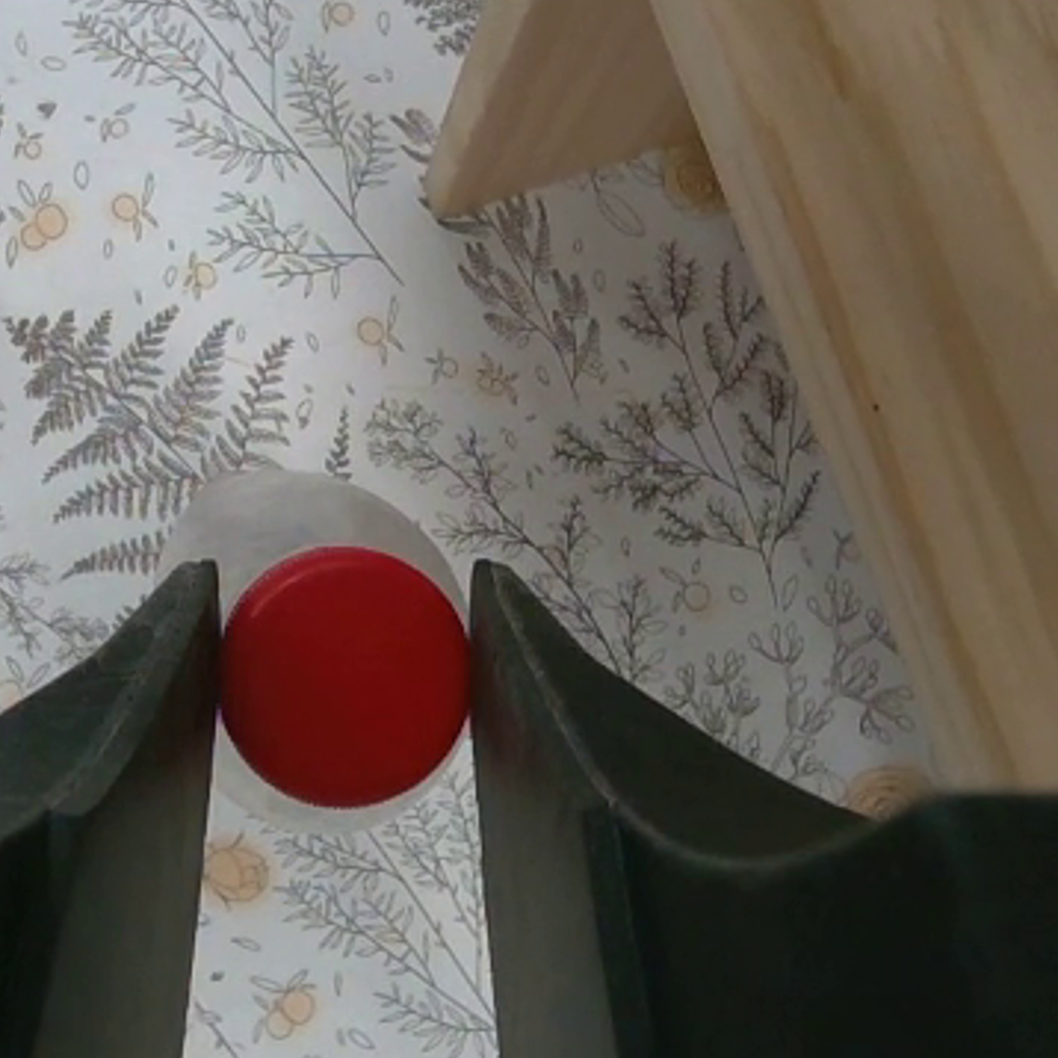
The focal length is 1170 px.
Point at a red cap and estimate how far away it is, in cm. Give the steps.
Pixel: (347, 648)
Opposite edges: (345, 548), (345, 808)
Size in pixels = 808 − 548 = 260 px
Physical size ≈ 3.2 cm
Distance from the camera = focal length × physical size ÷ size in pixels = 1170 × 3.2 ÷ 260 = 14.4 cm
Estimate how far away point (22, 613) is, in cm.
35.9
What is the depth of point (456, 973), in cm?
35.6
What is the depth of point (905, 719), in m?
0.373
